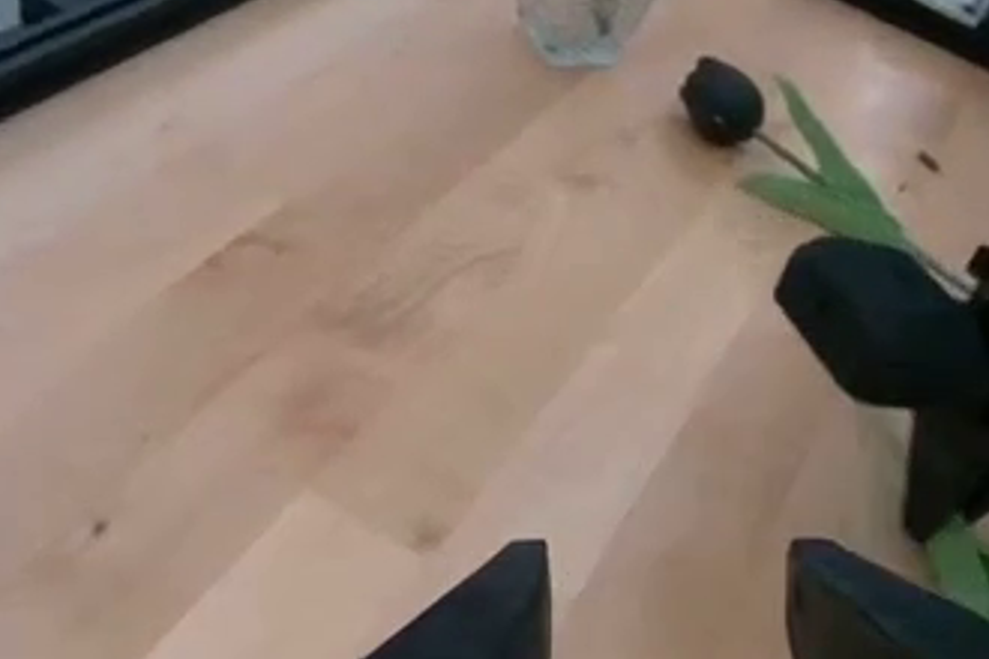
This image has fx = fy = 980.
The dark tulip at (720,97) is roughly 4.0 cm across.
The dark tulip at (720,97) has a depth from the camera of 49.3 cm.
